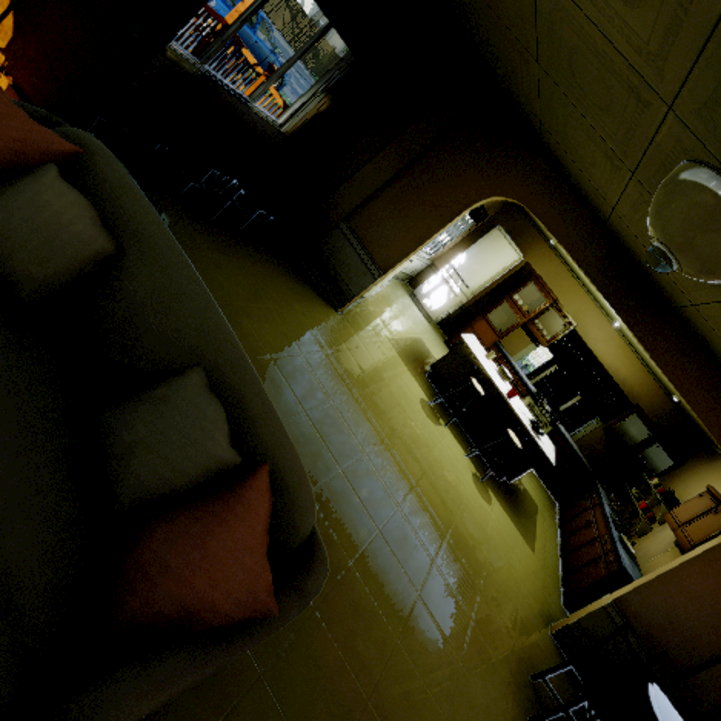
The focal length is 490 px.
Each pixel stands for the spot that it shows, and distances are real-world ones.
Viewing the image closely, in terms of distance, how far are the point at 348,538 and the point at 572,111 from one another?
3.22m

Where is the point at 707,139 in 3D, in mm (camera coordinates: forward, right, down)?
(1899, 1483, -945)

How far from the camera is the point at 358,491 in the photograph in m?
3.75

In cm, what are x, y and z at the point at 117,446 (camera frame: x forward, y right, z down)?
(156, -71, 24)

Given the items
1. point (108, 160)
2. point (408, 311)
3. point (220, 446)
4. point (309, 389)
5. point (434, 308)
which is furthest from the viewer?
point (434, 308)

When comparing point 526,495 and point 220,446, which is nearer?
point 220,446

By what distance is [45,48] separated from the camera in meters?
2.86

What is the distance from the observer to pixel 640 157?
265 centimetres

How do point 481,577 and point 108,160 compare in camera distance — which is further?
point 481,577

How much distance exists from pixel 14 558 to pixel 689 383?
198 inches

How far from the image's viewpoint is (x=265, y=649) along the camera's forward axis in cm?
233

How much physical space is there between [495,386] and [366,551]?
3.73 metres

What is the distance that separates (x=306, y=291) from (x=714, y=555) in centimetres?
471

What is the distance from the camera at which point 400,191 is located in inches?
210

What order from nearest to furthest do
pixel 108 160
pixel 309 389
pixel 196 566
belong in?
pixel 196 566
pixel 108 160
pixel 309 389

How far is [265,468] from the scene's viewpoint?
5.22 ft

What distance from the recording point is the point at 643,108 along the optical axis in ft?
7.26

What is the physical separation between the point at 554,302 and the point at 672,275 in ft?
18.0

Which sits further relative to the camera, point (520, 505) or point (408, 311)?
point (408, 311)

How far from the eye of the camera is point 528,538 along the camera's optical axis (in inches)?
250

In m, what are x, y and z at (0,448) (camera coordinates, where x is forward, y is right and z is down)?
(1.42, -0.94, 0.22)

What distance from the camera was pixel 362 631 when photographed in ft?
9.50

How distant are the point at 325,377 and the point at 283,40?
3392 centimetres
